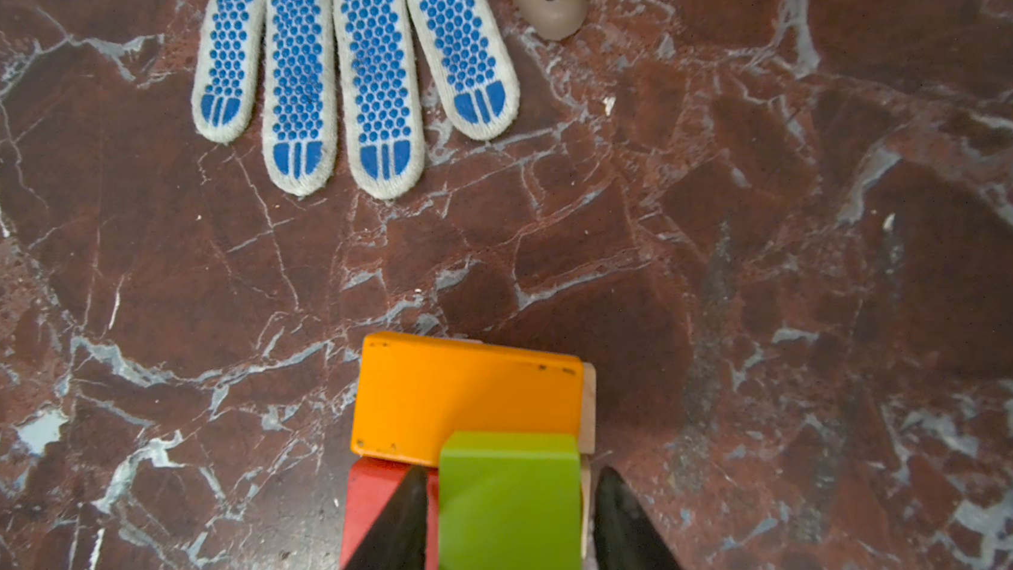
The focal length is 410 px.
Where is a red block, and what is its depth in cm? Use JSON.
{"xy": [368, 496], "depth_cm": 10.3}
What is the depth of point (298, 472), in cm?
15.0
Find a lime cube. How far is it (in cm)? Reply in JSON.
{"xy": [508, 514], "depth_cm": 8.6}
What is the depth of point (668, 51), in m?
0.152
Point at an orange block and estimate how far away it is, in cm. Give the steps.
Location: (463, 394)
Opposite edges: (357, 392), (582, 419)
Span in pixels = √((582 − 357)² + (419 − 392)²) = 227 px
Actual span ≈ 5.8 cm
Distance = focal length × actual span ÷ span in pixels = 410 × 5.8 ÷ 227 = 10.5 cm
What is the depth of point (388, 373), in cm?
10.6
